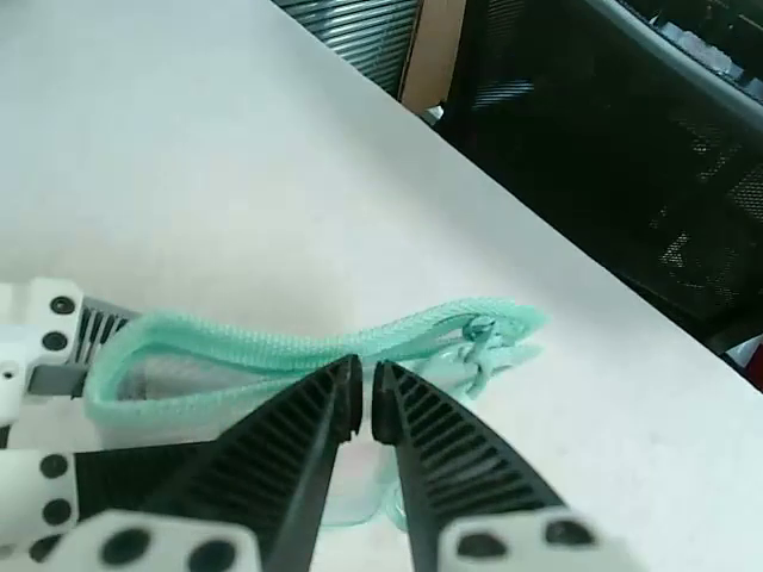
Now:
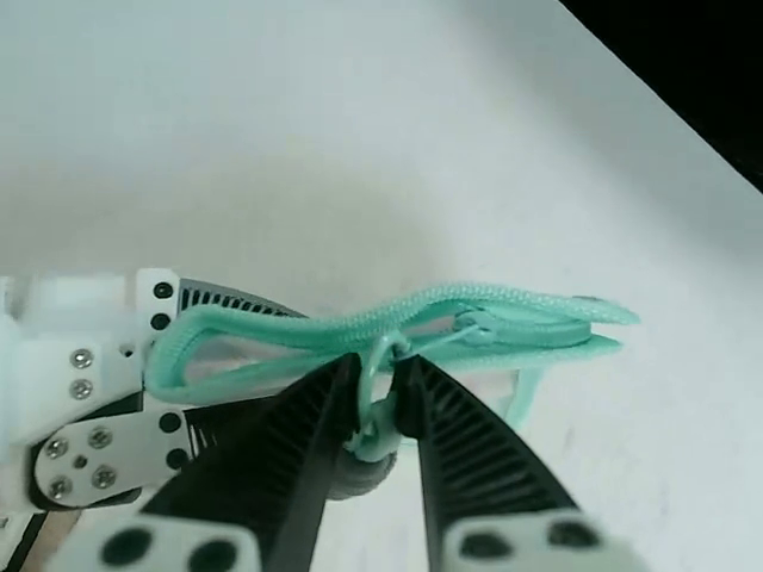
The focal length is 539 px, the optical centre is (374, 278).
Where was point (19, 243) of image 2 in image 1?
out of view
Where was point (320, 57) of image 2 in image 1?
[150, 193]
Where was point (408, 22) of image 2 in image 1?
[234, 161]
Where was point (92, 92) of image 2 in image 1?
out of view
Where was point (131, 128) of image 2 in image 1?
out of view
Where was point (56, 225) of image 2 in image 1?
out of view
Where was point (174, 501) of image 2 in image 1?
on the gripper
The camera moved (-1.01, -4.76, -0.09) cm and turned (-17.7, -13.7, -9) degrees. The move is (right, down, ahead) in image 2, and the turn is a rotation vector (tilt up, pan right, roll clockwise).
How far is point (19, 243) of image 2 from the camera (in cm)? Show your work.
In image 1: out of view, so can't triangulate
Estimated depth ≈ 32.9 cm
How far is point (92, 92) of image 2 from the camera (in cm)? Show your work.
In image 1: out of view, so can't triangulate
Estimated depth ≈ 35.6 cm
